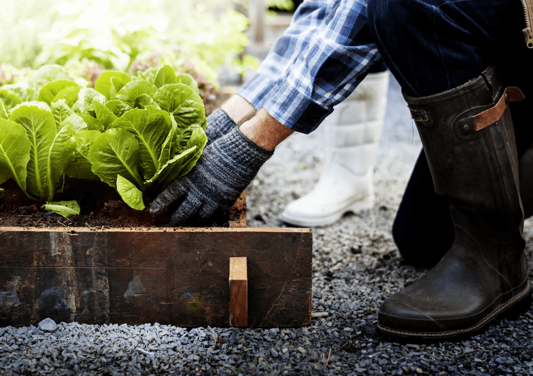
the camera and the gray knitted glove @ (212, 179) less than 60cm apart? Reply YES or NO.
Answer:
NO
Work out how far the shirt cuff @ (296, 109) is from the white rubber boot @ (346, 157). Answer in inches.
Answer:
23.2in
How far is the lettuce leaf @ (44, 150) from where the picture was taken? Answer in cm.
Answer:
115.1cm
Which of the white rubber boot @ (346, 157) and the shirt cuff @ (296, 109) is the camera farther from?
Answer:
the white rubber boot
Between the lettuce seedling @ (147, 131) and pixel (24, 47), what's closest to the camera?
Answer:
the lettuce seedling @ (147, 131)
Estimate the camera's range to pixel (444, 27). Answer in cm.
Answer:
103.3cm
